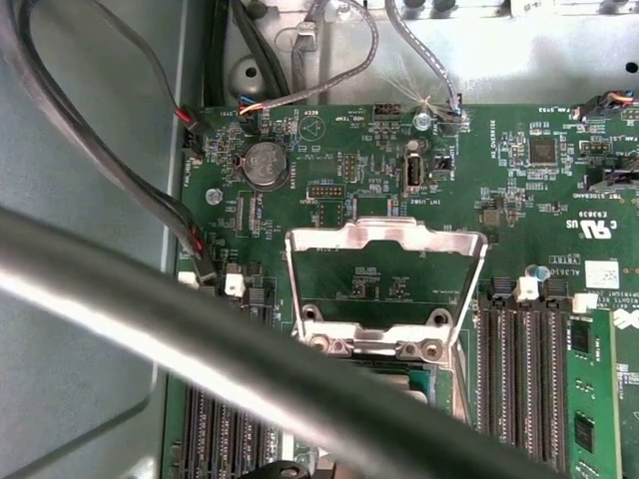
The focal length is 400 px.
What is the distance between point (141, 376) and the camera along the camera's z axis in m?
0.160

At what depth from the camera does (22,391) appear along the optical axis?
10.2cm

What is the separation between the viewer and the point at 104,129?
132 mm

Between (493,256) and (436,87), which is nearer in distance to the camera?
(493,256)

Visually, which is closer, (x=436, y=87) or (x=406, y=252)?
(x=406, y=252)

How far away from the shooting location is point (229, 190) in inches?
7.22

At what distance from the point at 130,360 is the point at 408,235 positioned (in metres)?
0.116

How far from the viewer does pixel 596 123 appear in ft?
0.564

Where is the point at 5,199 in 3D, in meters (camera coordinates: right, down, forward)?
(-0.077, -0.011, 0.095)

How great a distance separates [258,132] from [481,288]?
0.400ft

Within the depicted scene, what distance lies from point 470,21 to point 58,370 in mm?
230

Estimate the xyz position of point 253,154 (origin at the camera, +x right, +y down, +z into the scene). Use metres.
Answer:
(-0.030, -0.040, 0.177)

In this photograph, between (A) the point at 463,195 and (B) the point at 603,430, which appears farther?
(A) the point at 463,195

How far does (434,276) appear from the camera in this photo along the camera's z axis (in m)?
0.170

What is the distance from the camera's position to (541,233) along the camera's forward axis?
6.64 inches

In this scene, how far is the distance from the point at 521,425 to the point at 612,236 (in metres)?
0.088

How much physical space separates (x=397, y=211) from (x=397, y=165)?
21 millimetres

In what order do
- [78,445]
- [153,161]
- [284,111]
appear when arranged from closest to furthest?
1. [78,445]
2. [153,161]
3. [284,111]

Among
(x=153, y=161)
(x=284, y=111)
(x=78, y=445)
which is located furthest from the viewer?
(x=284, y=111)

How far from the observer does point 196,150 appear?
0.181 metres

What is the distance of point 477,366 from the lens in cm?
16.3

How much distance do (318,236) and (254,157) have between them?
0.072m

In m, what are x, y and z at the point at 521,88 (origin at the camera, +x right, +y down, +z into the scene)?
(0.098, -0.076, 0.191)
